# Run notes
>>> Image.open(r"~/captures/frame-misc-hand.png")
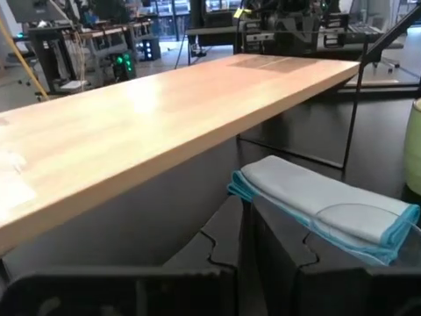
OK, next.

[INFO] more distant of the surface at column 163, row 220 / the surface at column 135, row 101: surface at column 163, row 220
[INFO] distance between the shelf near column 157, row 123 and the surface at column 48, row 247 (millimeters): 218
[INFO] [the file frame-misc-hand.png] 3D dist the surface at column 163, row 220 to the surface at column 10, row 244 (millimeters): 227
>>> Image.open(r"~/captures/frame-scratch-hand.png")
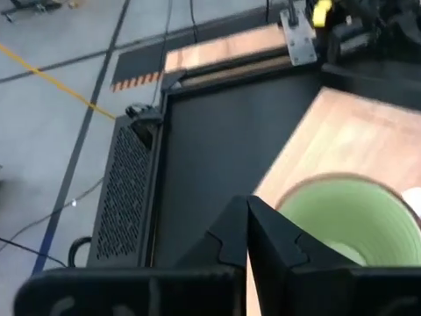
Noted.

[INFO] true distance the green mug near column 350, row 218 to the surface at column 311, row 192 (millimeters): 45
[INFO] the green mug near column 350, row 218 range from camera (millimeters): 208
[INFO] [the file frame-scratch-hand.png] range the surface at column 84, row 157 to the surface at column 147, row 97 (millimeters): 617
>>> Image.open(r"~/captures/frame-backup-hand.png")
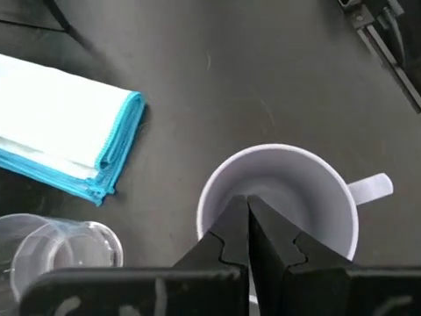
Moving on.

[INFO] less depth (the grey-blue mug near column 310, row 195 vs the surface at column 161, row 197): grey-blue mug near column 310, row 195
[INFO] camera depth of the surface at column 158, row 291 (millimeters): 36
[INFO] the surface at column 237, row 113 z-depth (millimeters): 267
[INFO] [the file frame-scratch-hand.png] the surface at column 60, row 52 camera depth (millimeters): 3083
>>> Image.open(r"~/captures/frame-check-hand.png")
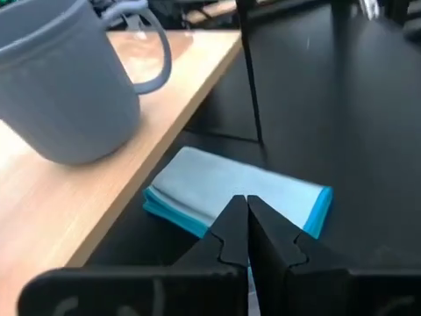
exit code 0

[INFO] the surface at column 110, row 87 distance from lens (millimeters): 183
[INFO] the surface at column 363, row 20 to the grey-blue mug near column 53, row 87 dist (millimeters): 567
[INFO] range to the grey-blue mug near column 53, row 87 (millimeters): 160
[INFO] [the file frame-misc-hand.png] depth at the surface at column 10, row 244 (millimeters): 121
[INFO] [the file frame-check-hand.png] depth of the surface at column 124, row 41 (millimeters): 349
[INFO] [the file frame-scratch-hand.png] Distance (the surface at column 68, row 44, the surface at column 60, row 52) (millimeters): 128
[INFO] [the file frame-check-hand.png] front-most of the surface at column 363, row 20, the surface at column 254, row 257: surface at column 254, row 257
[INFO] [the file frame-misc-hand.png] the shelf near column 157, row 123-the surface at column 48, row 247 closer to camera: shelf near column 157, row 123
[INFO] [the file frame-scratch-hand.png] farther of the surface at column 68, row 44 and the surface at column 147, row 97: surface at column 68, row 44
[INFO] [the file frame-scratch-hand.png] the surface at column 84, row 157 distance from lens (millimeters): 2033
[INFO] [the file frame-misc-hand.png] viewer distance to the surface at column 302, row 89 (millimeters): 260
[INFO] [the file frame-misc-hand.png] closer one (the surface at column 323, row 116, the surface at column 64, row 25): surface at column 323, row 116
